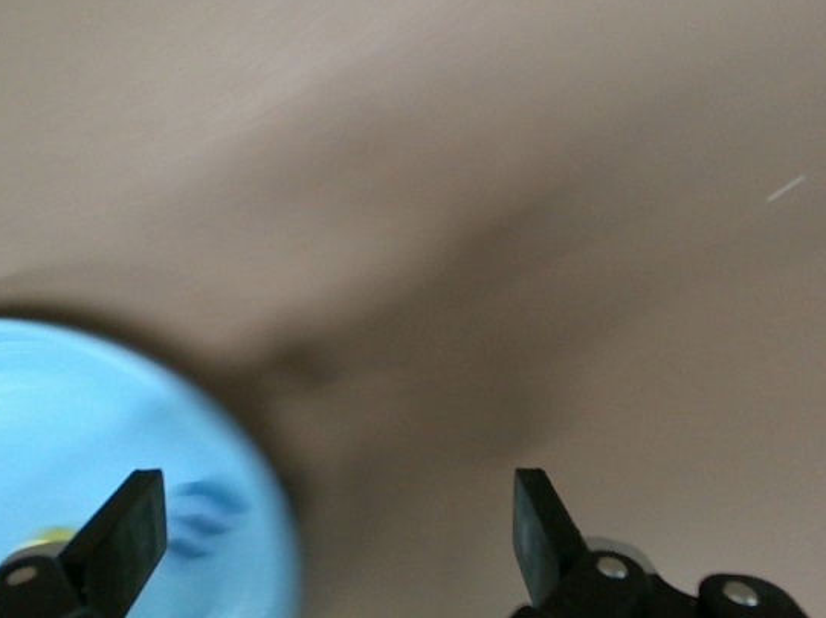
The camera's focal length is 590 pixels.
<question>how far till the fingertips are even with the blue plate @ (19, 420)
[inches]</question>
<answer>2.2in in the pointing direction.</answer>
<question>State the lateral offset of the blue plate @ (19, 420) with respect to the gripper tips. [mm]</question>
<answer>About 124mm to the left, I think.</answer>
